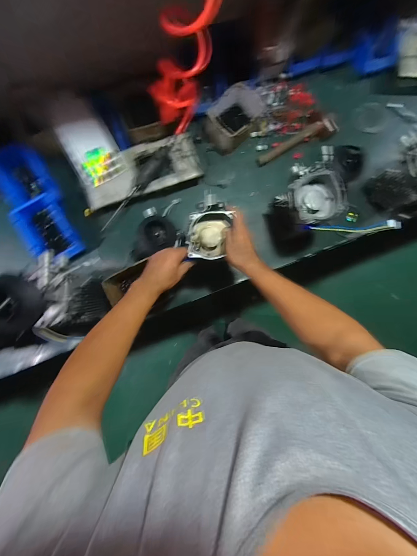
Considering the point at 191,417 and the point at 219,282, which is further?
the point at 219,282

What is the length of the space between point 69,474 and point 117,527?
0.083m

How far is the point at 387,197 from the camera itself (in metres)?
0.708

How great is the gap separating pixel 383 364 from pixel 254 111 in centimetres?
81.0

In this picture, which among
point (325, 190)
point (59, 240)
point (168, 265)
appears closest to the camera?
point (168, 265)

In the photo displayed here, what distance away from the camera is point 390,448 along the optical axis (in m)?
0.167

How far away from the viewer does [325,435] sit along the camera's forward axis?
18.3 centimetres

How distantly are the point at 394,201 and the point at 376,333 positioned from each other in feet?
4.026

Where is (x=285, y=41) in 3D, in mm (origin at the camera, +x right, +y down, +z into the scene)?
(220, -677, 652)

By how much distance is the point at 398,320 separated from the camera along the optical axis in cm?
151.2

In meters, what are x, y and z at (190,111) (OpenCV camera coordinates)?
(-0.051, -0.481, 0.658)

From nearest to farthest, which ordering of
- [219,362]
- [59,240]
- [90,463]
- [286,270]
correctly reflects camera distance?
1. [90,463]
2. [219,362]
3. [59,240]
4. [286,270]

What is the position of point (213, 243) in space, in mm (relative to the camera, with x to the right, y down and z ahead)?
(13, -83, 551)

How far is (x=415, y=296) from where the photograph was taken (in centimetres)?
147.6

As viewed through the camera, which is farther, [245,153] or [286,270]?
[286,270]

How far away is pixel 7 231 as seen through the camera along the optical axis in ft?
2.521

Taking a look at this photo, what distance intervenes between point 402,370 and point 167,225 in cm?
54.4

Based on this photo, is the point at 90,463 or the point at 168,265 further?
the point at 168,265

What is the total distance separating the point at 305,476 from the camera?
15.9 centimetres

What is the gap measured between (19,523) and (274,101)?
104.5 cm

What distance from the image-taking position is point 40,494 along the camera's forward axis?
0.628 feet

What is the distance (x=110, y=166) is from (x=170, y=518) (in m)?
0.763

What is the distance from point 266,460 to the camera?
6.72 inches
